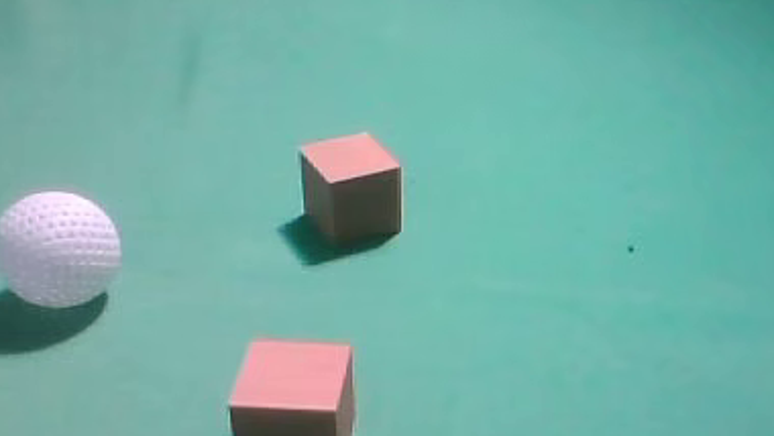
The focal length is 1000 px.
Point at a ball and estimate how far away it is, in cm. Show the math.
Location: (58, 245)
Edges: (59, 190), (59, 308)
Apparent size = 308 − 190 = 118 px
Real size ≈ 4.0 cm
Depth = focal length × real size ÷ apparent size = 1000 × 4.0 ÷ 118 = 33.9 cm
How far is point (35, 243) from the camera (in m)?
0.327
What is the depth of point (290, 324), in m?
0.345
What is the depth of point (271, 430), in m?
0.274
